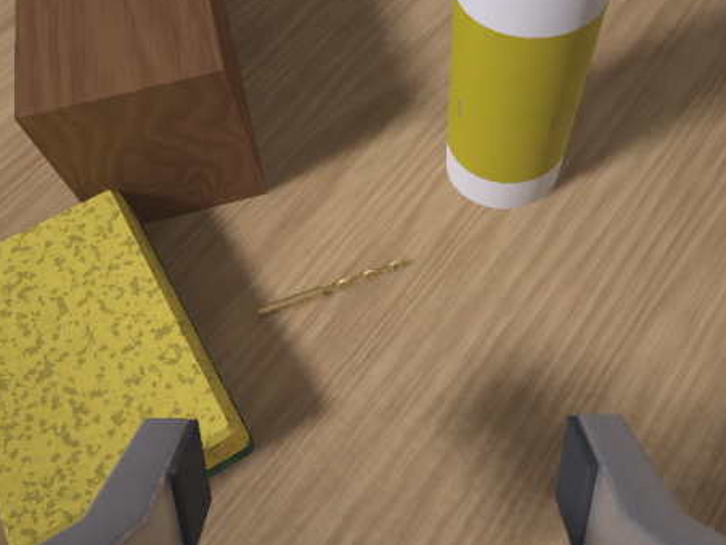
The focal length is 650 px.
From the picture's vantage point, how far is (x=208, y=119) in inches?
8.25

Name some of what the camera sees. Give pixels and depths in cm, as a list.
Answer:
- block (130, 61): 20.0 cm
- bottle (524, 45): 17.2 cm
- sponge (74, 362): 19.1 cm

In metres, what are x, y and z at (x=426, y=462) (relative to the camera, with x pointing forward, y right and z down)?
(0.192, 0.019, 0.057)

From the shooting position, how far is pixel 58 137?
0.20 m

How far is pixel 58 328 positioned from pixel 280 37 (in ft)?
0.53

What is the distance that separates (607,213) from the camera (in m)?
0.23

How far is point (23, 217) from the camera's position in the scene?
0.824 feet

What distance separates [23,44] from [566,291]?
7.51 inches

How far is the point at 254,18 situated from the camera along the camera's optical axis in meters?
0.30

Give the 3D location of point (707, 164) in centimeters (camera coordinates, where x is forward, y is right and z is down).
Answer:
(23.7, 12.7, -4.0)

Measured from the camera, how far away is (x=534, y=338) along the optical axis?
0.21 metres

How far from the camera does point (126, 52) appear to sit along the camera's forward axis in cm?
20.2

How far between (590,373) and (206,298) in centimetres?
13.1

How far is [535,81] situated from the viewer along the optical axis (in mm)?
182
